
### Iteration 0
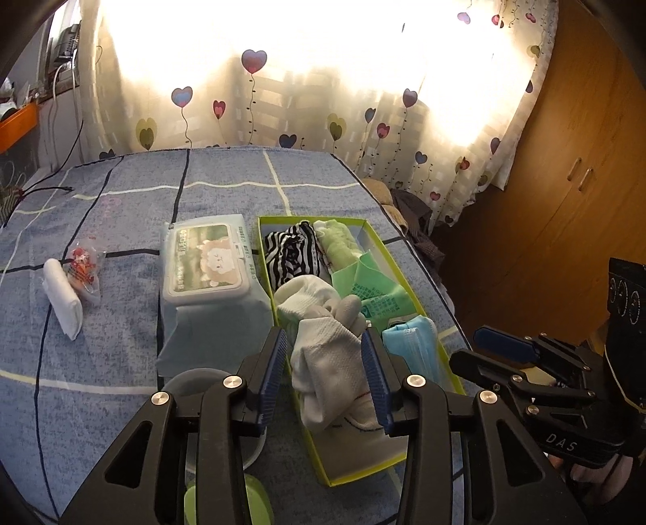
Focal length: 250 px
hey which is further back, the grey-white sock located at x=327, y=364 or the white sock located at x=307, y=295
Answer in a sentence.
Depth comparison of the grey-white sock located at x=327, y=364 and the white sock located at x=307, y=295: the farther is the white sock.
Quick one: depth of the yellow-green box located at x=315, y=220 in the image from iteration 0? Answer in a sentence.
The distance from the camera to the yellow-green box located at x=315, y=220 in the image from iteration 0 is 31.0 cm.

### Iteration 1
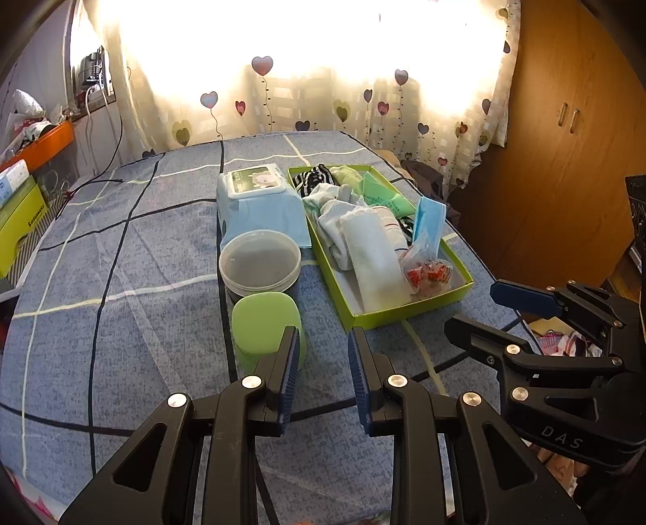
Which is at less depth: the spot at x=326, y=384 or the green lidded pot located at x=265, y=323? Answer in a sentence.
Between the spot at x=326, y=384 and the green lidded pot located at x=265, y=323, the one more in the foreground is the green lidded pot located at x=265, y=323.
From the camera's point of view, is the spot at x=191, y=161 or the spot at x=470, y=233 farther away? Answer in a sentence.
Depth comparison of the spot at x=470, y=233 and the spot at x=191, y=161: the farther is the spot at x=470, y=233.
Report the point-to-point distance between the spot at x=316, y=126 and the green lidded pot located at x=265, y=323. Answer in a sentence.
The 3D distance between the spot at x=316, y=126 and the green lidded pot located at x=265, y=323 comes to 70.0 cm.
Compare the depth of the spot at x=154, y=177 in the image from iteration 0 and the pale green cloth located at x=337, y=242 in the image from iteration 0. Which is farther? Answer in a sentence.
Measured from the camera, the farther of the spot at x=154, y=177 in the image from iteration 0 and the pale green cloth located at x=337, y=242 in the image from iteration 0 is the spot at x=154, y=177 in the image from iteration 0.

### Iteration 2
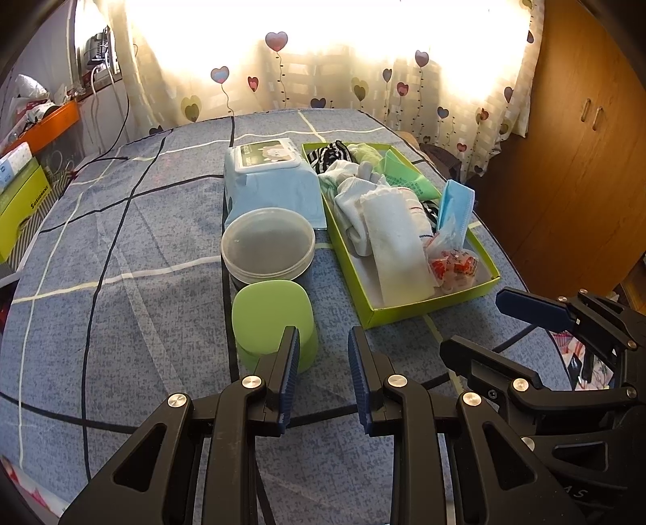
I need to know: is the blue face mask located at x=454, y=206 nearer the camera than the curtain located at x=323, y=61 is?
Yes
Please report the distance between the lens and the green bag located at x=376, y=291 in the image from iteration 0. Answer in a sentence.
The estimated depth of the green bag located at x=376, y=291 in the image from iteration 0 from the camera is 24.2 cm.
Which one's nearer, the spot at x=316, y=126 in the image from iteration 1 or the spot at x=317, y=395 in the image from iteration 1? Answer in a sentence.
Of the spot at x=317, y=395 in the image from iteration 1 and the spot at x=316, y=126 in the image from iteration 1, the one nearer the lens is the spot at x=317, y=395 in the image from iteration 1.
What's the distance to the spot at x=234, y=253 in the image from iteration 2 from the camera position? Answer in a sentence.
The camera sees the spot at x=234, y=253 in the image from iteration 2 at a depth of 16.7 cm.
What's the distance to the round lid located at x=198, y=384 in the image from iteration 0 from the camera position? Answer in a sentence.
The range from the camera to the round lid located at x=198, y=384 in the image from iteration 0 is 12.8 cm.
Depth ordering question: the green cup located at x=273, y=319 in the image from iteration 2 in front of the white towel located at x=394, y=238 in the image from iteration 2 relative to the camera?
Yes
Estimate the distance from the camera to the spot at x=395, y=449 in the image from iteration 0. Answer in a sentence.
The spot at x=395, y=449 in the image from iteration 0 lies at roughly 17.2 cm from the camera.
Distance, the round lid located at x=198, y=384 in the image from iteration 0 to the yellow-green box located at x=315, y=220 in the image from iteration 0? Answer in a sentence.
The distance from the round lid located at x=198, y=384 in the image from iteration 0 to the yellow-green box located at x=315, y=220 in the image from iteration 0 is 23.6 cm.
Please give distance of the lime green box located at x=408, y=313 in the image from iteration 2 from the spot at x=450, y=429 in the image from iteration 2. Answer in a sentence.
Measured point to point, the lime green box located at x=408, y=313 in the image from iteration 2 and the spot at x=450, y=429 in the image from iteration 2 are 13.9 cm apart.
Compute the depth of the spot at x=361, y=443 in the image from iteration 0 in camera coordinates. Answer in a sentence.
The distance between the camera and the spot at x=361, y=443 in the image from iteration 0 comes out to 17.2 cm.
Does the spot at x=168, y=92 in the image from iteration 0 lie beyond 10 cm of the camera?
Yes
